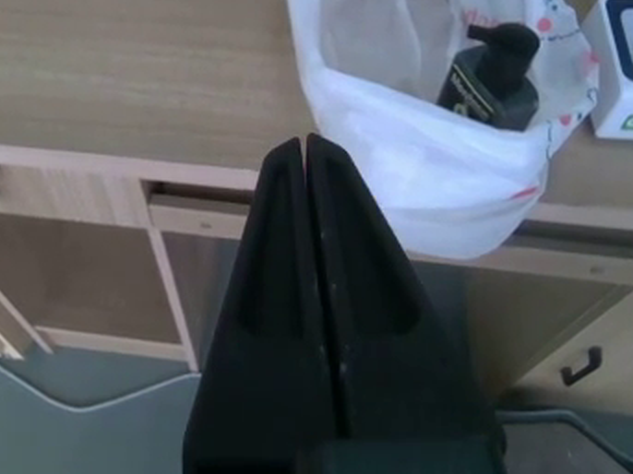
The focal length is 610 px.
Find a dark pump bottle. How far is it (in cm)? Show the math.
Location: (488, 93)
Edge pixels: (457, 55), (534, 86)
Span in pixels = √((534 − 457)² + (86 − 55)²) = 83 px
Real span ≈ 5.6 cm
Depth = focal length × real span ÷ span in pixels = 610 × 5.6 ÷ 83 = 41.2 cm
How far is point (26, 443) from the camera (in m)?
1.04
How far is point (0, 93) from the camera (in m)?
0.54
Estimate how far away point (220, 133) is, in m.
0.51
